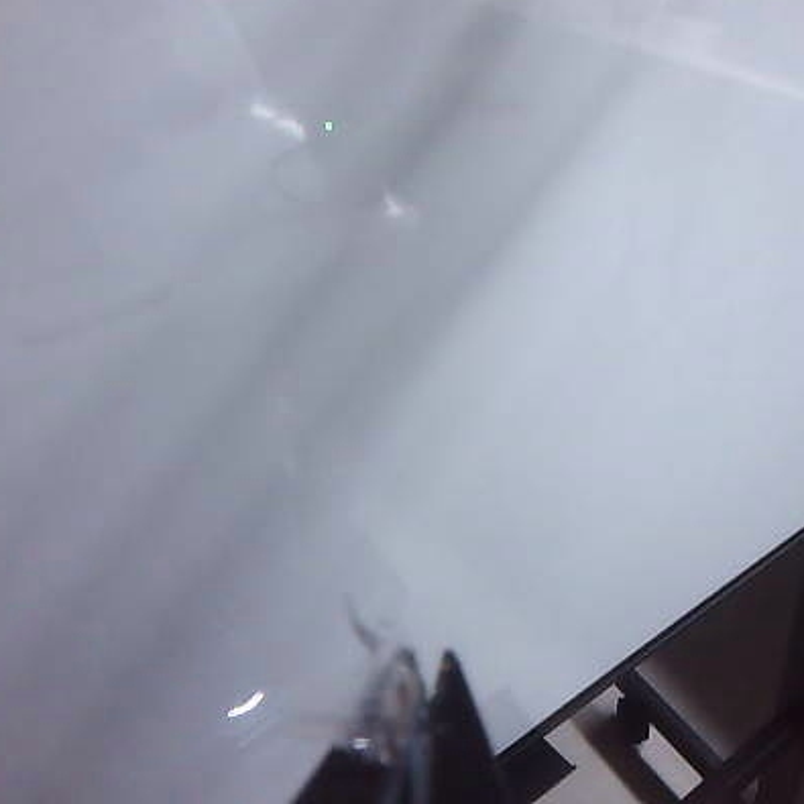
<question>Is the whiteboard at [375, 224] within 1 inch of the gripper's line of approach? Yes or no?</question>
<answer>No</answer>
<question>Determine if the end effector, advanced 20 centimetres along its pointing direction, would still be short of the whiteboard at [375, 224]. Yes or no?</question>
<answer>Yes</answer>
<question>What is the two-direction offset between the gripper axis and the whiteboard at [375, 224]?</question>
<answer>4.3 centimetres left, 5.4 centimetres down</answer>
